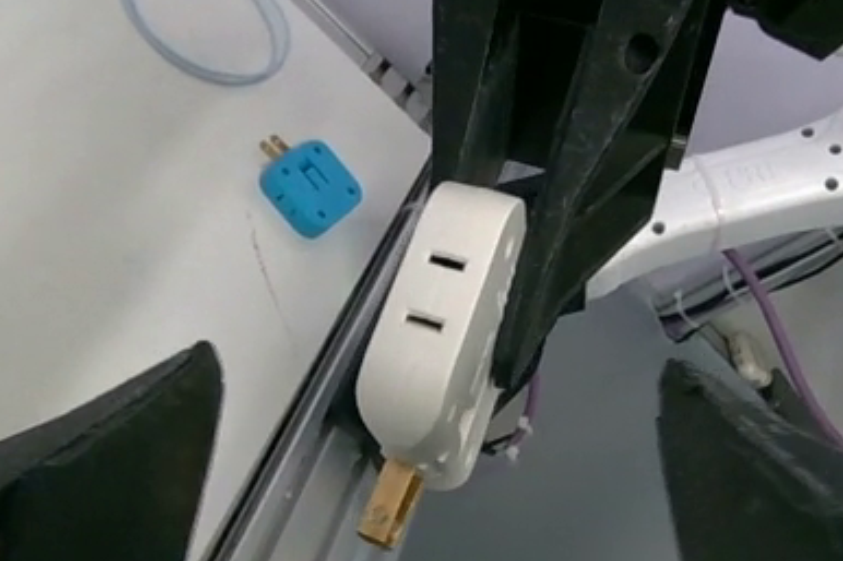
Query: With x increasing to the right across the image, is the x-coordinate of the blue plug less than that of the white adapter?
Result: Yes
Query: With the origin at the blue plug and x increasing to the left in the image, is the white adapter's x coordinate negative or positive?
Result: Negative
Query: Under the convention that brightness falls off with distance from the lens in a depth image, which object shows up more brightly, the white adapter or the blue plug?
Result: The white adapter
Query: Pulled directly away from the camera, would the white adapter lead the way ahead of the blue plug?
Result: No
